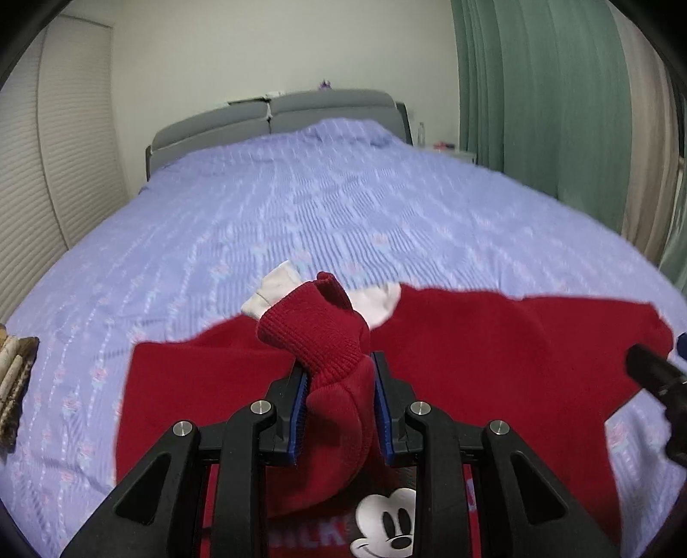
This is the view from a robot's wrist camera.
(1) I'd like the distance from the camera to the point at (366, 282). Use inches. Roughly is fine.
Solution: 11 in, roughly.
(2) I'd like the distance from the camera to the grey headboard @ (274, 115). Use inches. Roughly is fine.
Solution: 58 in, roughly.
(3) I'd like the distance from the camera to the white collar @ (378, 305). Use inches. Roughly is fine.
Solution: 10 in, roughly.
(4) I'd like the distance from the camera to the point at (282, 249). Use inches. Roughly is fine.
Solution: 13 in, roughly.
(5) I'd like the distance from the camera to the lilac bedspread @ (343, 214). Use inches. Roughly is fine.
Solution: 17 in, roughly.
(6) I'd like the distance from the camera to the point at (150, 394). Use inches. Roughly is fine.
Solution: 6 in, roughly.
